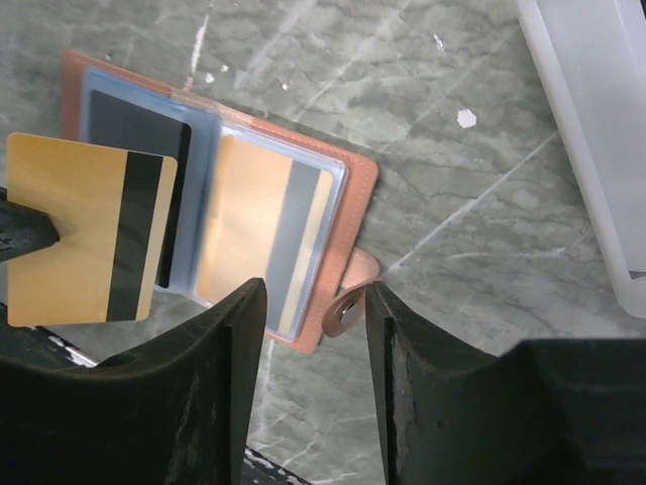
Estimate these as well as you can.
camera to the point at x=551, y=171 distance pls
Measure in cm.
around 15.2 centimeters
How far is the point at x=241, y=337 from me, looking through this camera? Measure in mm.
around 118 millimeters
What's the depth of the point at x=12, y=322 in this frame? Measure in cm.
around 16.1 centimeters
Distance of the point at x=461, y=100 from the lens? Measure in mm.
around 152 millimeters
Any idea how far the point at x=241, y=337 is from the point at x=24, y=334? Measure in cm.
around 23.7 centimeters
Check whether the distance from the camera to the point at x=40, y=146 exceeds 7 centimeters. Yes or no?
yes
